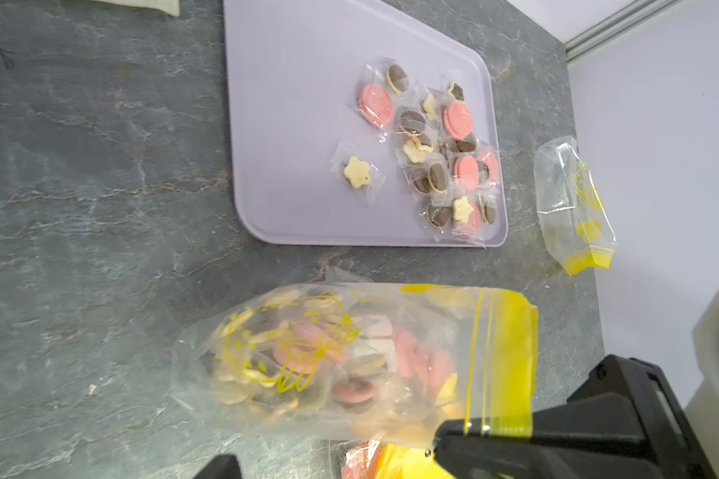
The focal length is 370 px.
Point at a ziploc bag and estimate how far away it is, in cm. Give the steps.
Location: (575, 226)
Opposite edges: (543, 145), (590, 267)
Size in pixels = sqrt((590 - 543)^2 + (267 - 145)^2) = 131 px
Actual size: about 18.4 cm
Distance from the camera = focal length * actual size / size in pixels = 370 * 18.4 / 131 = 52.0 cm
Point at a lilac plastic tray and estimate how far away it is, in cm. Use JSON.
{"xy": [308, 27], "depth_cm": 37.5}
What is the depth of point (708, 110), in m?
0.632
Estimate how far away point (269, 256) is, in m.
0.326
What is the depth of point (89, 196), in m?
0.254
